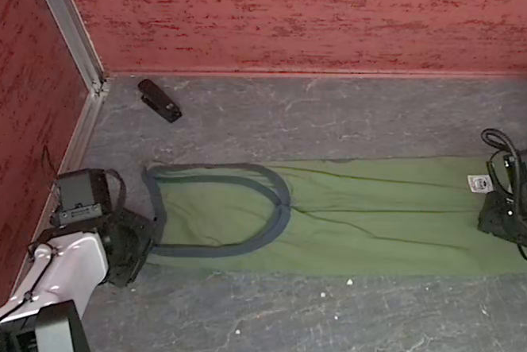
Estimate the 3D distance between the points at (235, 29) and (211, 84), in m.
0.137
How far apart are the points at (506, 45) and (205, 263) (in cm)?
74.5
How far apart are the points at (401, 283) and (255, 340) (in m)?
0.249
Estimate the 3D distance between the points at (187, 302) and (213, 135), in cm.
34.7
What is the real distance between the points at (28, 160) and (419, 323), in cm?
74.1
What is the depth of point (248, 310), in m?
0.910
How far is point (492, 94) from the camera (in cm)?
122.0
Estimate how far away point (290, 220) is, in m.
0.994
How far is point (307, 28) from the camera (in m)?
1.170
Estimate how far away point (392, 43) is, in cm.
120.1
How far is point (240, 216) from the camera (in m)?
1.013
